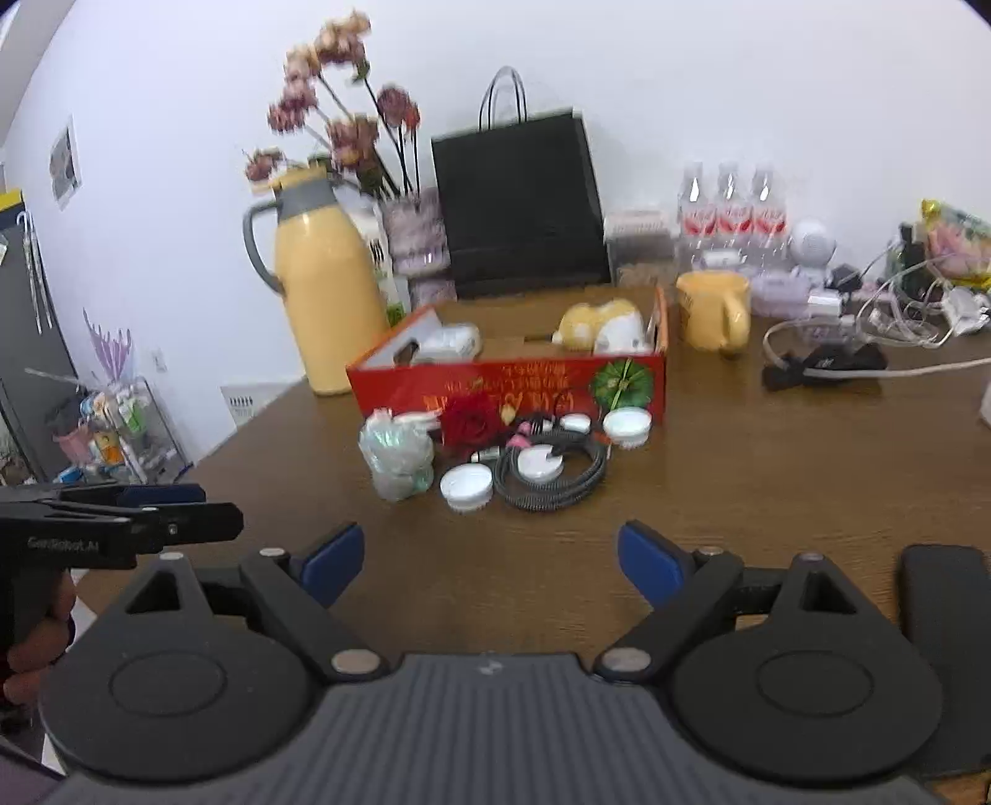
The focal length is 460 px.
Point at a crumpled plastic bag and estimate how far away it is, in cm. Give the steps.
Pixel: (397, 456)
Endpoints: (366, 463), (431, 439)
Size in the image = sqrt((431 - 366)**2 + (463 - 439)**2) = 69 px
Real size ~ 5.7 cm
Distance from the camera = focal length * real size / size in the image = 460 * 5.7 / 69 = 38.0 cm
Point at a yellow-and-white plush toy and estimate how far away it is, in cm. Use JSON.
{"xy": [598, 320], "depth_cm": 52.7}
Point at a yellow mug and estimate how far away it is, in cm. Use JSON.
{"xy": [713, 310], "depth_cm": 48.6}
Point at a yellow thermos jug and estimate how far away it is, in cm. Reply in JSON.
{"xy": [323, 291], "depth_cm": 55.3}
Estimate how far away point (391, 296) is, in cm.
79.2
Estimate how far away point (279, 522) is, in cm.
38.1
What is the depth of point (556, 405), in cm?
42.3
